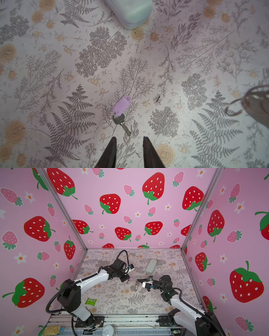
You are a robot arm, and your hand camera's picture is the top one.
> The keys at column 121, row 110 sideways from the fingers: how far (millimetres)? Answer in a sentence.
The lateral move that lines the hand up with the keys at column 121, row 110 is 17 millimetres left.
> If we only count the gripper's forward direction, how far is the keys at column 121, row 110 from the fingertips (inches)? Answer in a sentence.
The gripper's remaining advance to be level with the keys at column 121, row 110 is 3.7 inches.
